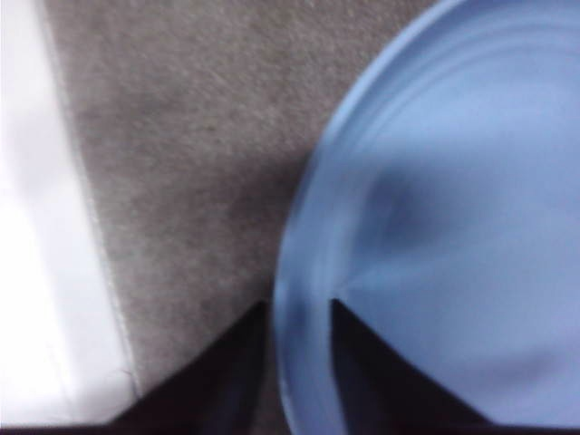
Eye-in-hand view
Work out where to send the fingers, relative to themselves, to reach the blue plate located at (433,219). Answer in a sentence.
That's 4.2 centimetres to the right, 2.4 centimetres up and 1.6 centimetres forward.
